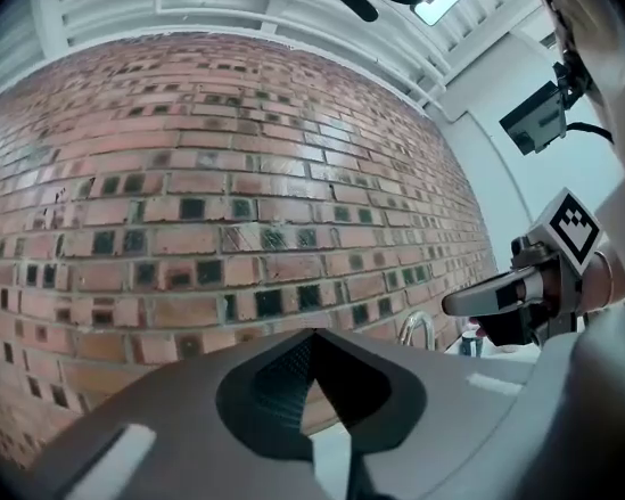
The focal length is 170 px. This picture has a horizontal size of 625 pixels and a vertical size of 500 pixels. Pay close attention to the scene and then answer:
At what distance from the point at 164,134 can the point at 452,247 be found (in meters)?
1.066

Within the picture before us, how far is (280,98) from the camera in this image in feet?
1.476

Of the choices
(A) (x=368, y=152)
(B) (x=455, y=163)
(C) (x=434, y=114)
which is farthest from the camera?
(C) (x=434, y=114)

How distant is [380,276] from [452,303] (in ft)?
0.884

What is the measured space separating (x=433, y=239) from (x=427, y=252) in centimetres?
8.4

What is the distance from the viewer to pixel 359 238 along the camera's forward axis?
41.8cm

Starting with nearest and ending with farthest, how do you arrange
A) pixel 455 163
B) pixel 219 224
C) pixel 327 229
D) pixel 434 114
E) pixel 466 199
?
pixel 219 224, pixel 327 229, pixel 466 199, pixel 455 163, pixel 434 114

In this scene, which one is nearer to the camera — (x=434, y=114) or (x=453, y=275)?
(x=453, y=275)

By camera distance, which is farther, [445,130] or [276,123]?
[445,130]

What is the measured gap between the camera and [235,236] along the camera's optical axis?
0.298 meters

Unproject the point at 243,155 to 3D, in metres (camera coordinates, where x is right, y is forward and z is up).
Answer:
(-0.157, 0.344, 0.215)

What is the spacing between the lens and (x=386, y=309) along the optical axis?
0.402 metres

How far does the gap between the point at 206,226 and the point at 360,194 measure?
39.2 centimetres

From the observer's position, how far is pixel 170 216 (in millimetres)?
254

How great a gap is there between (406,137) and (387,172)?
0.464 meters

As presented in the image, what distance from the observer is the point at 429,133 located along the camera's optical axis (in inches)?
40.74

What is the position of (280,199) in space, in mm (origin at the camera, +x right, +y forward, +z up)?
(-68, 355, 107)

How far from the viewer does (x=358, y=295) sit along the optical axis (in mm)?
376

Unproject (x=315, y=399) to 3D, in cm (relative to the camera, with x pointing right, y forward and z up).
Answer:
(0.8, 27.9, -29.7)

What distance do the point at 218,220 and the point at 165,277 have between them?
0.446ft

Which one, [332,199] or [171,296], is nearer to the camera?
[171,296]

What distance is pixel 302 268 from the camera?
337mm

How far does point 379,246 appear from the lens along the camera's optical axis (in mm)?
443
